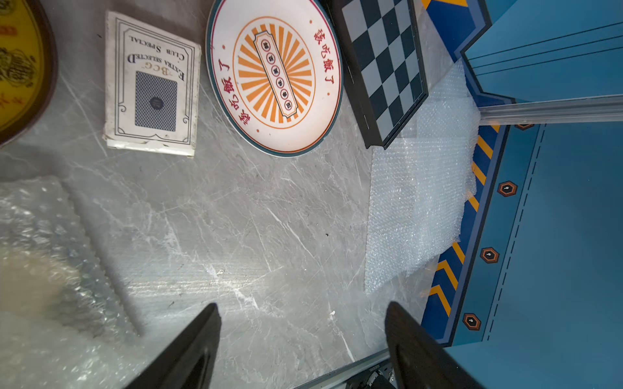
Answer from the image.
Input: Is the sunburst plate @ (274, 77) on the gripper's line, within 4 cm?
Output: Nope
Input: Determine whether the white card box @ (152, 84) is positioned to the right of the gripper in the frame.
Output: Nope
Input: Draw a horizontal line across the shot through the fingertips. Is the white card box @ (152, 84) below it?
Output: Nope
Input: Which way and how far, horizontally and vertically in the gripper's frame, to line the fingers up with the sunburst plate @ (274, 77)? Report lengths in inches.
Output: Left 1.4 in, then up 3.3 in
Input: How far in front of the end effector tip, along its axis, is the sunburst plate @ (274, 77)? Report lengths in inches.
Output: 8.7 in
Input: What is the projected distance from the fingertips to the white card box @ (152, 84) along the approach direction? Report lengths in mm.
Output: 132 mm
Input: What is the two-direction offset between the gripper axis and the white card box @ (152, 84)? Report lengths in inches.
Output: Left 4.9 in, then up 3.2 in
